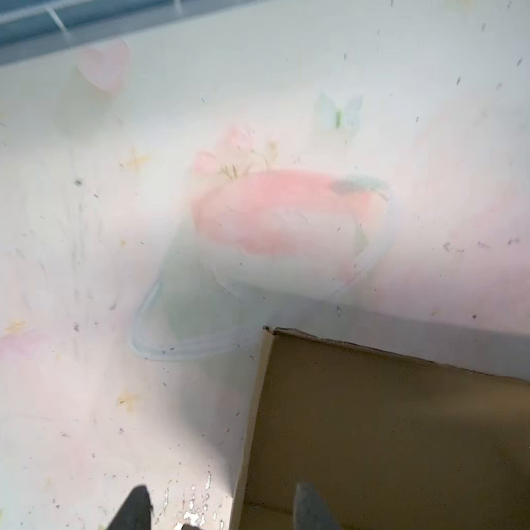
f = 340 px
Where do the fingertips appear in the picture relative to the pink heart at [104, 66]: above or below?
In the picture, the fingertips are below the pink heart at [104, 66].
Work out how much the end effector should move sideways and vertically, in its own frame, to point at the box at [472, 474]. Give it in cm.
Go 23 centimetres right and 18 centimetres down.
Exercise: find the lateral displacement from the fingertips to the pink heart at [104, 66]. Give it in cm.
About 11 centimetres left, I think.
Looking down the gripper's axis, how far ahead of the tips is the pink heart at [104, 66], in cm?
Approximately 35 centimetres.
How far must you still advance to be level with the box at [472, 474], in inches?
Close to 6 inches.
